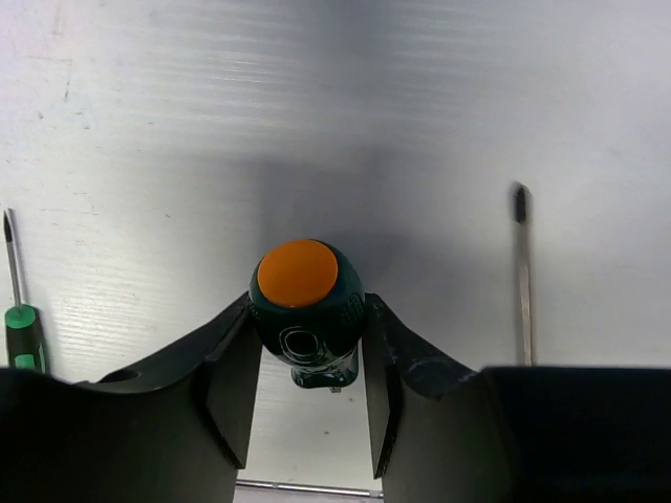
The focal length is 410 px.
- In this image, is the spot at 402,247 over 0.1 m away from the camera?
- Yes.
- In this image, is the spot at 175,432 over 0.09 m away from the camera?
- No.
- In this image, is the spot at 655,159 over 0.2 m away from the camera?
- No.
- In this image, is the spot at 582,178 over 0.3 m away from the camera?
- No.
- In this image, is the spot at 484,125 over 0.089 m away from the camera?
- Yes.
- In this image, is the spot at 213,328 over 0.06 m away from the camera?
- Yes.
